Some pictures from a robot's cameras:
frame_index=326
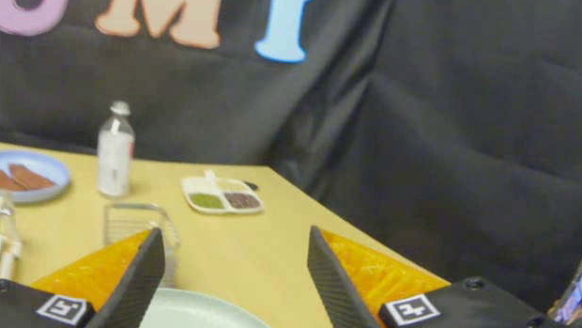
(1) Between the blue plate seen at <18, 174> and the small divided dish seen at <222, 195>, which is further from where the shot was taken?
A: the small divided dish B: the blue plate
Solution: A: the small divided dish
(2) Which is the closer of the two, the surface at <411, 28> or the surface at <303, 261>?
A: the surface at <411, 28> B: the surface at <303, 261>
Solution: B: the surface at <303, 261>
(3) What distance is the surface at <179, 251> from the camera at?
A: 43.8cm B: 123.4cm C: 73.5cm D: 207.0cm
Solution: A: 43.8cm
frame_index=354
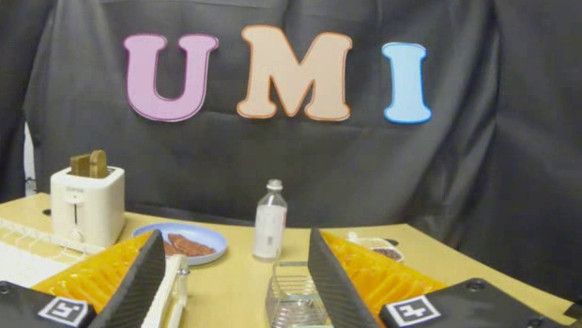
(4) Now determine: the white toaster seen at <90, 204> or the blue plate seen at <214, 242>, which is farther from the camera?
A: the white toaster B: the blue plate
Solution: B: the blue plate
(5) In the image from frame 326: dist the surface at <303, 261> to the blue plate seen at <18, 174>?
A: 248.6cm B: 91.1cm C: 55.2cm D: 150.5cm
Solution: C: 55.2cm
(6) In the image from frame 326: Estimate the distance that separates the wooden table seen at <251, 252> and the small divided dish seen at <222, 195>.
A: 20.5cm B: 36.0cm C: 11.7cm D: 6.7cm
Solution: A: 20.5cm
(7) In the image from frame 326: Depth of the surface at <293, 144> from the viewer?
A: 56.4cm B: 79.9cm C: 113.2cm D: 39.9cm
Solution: C: 113.2cm
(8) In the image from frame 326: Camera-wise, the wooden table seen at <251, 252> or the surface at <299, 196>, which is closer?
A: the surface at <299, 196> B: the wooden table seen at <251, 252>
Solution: B: the wooden table seen at <251, 252>
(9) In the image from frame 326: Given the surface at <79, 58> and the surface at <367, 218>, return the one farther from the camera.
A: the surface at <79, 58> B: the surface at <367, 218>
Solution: B: the surface at <367, 218>
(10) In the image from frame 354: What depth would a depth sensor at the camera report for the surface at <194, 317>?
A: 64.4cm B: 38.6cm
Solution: B: 38.6cm
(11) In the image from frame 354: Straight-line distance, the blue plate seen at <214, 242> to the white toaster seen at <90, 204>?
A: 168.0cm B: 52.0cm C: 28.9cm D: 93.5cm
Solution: C: 28.9cm
